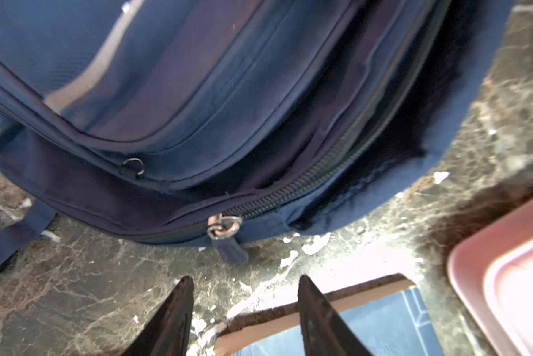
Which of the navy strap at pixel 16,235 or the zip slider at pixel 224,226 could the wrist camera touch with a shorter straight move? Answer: The zip slider.
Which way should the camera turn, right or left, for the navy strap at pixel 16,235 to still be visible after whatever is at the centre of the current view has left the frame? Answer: Left.
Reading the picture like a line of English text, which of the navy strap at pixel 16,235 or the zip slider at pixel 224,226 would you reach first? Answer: The navy strap.
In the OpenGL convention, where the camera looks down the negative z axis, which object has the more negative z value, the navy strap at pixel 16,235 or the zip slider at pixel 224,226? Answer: The navy strap.
